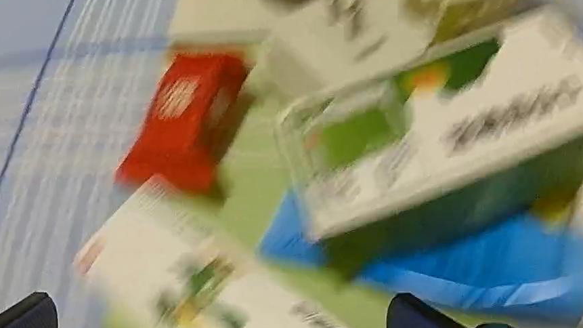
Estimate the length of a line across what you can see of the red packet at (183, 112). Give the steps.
True size ≈ 5.8 cm
Edges: (163, 183), (201, 53)
Size in pixels = √((201 − 163)² + (183 − 53)²) = 135 px
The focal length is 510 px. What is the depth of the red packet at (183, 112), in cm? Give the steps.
Depth = focal length × true size / size in pixels = 510 × 5.8 / 135 = 21.9 cm
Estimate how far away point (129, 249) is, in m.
0.17
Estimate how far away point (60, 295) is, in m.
0.19
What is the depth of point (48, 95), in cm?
25.8
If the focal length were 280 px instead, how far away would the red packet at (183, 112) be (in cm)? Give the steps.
Depth = focal length × true size / size in pixels = 280 × 5.8 / 135 = 12.0 cm
